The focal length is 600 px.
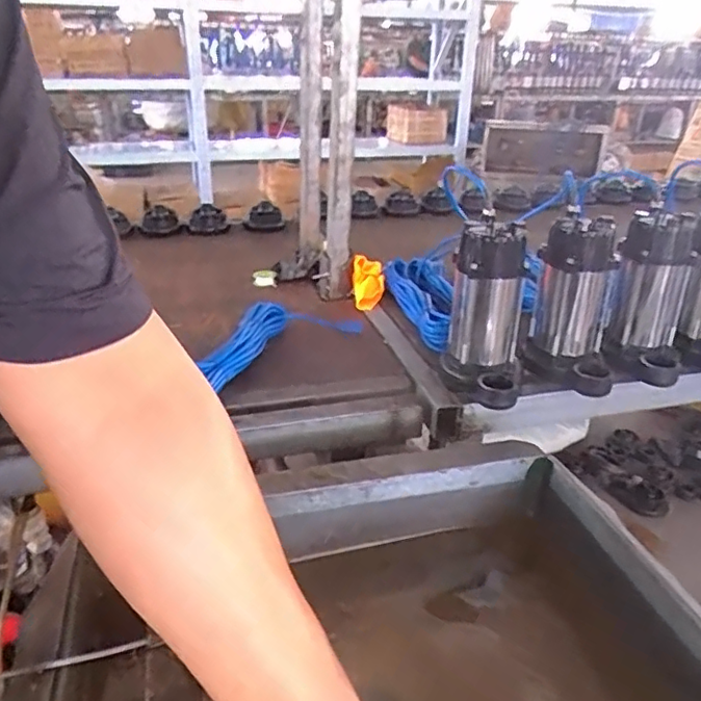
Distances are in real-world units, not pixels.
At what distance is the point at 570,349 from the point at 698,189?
4.826ft

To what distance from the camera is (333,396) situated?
888mm

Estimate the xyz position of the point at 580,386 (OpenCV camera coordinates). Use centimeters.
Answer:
(33.2, 5.2, 87.3)

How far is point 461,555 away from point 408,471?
5.29 inches

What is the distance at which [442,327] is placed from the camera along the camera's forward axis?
98.2cm

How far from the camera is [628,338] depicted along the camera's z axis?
1.02 m

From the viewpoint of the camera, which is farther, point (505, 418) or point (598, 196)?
point (598, 196)

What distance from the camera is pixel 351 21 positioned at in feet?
3.27

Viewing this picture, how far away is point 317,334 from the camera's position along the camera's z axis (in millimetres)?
1093

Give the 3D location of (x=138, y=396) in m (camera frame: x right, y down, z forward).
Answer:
(-0.112, 0.025, 0.320)

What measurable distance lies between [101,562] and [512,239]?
0.66 metres

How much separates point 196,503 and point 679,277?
2.728ft

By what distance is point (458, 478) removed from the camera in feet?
2.43

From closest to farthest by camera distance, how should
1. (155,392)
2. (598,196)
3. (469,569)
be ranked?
(155,392), (469,569), (598,196)

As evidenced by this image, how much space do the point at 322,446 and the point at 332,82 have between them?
26.59 inches

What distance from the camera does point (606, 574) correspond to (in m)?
0.69

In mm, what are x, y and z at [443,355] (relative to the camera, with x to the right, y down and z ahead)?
(145, 7, 941)

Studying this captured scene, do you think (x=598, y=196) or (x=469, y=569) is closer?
(x=469, y=569)

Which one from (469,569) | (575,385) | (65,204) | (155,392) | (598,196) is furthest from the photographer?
(598,196)

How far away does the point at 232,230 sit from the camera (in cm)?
167.5

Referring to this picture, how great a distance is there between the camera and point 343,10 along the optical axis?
1.00 metres

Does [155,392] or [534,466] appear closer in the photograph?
[155,392]

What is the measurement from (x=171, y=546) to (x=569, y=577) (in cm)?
54.4
